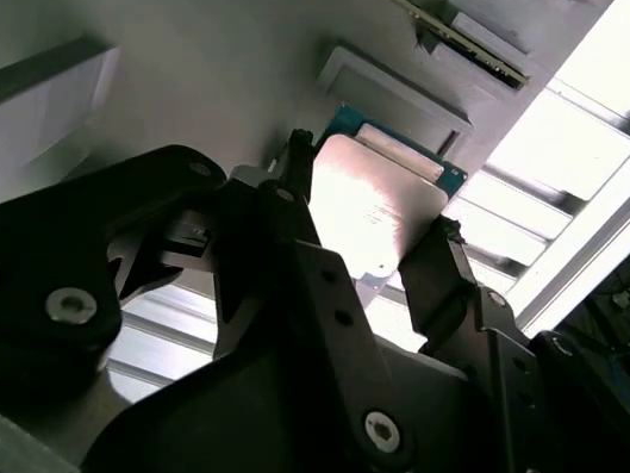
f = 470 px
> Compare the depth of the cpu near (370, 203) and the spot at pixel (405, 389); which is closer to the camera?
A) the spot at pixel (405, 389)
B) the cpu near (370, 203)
A
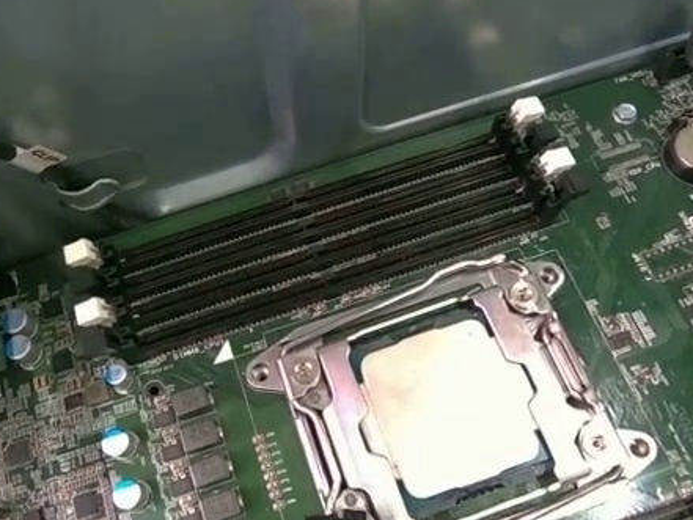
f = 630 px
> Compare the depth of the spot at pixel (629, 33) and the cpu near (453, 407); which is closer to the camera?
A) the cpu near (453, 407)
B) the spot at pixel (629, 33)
A
